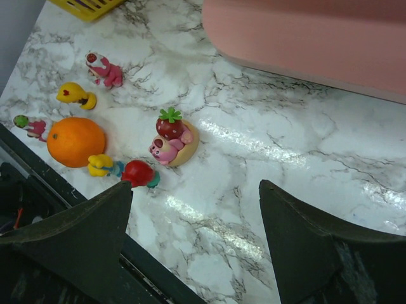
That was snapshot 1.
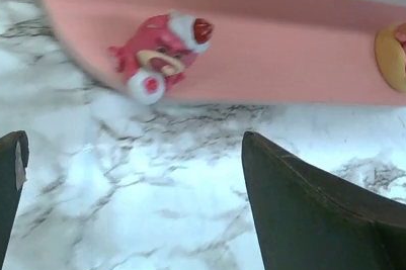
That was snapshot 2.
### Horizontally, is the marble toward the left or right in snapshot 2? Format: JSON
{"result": "left"}

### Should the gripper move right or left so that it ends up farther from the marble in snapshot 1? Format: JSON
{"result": "left"}

